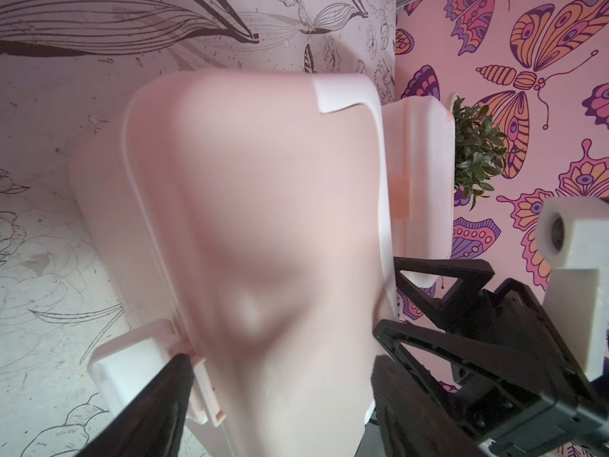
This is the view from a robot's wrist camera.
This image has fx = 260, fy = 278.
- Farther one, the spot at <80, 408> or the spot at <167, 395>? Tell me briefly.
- I think the spot at <80, 408>.
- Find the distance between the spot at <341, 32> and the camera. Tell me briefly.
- The camera is 0.425 metres from the spot at <341, 32>.
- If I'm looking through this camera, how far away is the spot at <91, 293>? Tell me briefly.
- The spot at <91, 293> sits about 0.170 metres away.
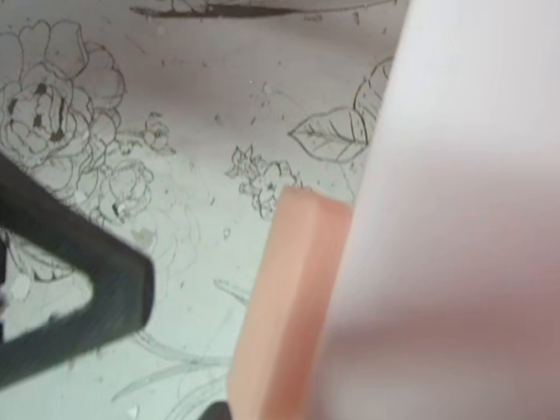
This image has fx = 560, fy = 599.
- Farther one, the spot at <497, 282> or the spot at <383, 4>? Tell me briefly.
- I think the spot at <383, 4>.
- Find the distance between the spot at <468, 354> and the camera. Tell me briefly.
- The camera is 0.102 metres from the spot at <468, 354>.
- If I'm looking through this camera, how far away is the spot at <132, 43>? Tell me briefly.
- The spot at <132, 43> sits about 0.322 metres away.
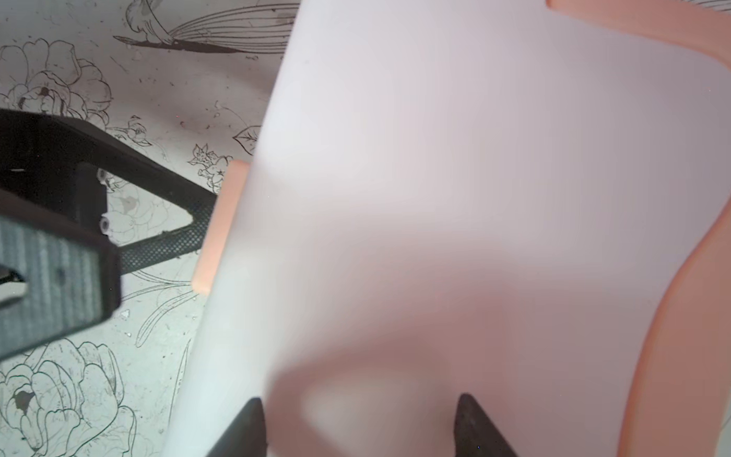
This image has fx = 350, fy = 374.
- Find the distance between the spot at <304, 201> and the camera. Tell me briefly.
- The camera is 0.103 metres from the spot at <304, 201>.
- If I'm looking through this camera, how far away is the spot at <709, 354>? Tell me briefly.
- The spot at <709, 354> sits about 0.100 metres away.
